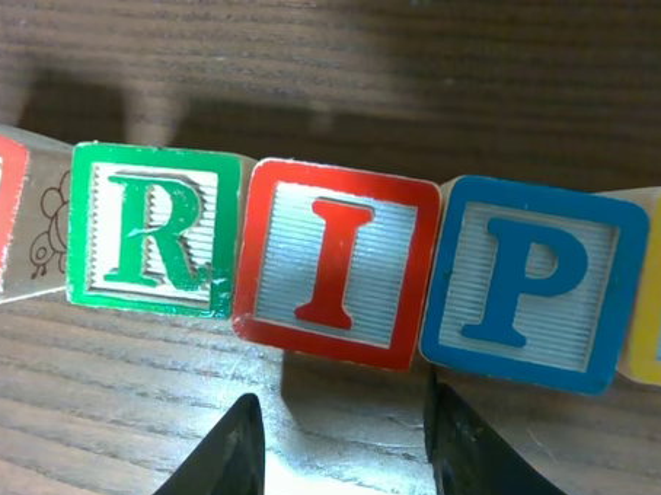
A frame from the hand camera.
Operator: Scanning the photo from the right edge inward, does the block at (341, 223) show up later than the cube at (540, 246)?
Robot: yes
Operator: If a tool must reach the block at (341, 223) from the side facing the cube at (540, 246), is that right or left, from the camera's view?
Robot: right
